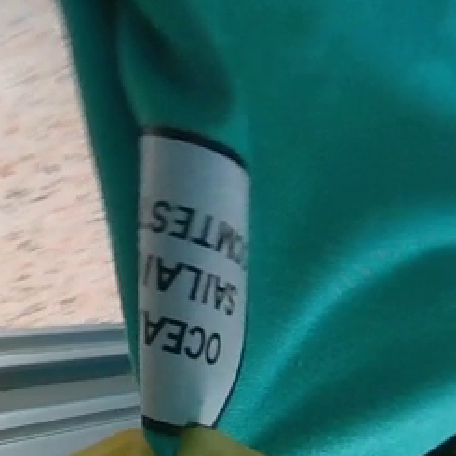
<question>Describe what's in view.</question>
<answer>A teal-green fabric with soft folds fills most of the frame, with a white printed label on it that appears upside down. Something yellow touches the bottom edge, likely the gripper's fingertips. On the left there's a pale speckled surface and a grey ridged strip below it.</answer>
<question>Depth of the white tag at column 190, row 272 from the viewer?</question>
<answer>93 mm</answer>
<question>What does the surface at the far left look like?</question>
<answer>It's a pale pinkish-beige with small darker speckles.</answer>
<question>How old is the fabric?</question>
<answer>I can't tell its age from a photo.</answer>
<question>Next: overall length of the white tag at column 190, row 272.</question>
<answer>37 mm</answer>
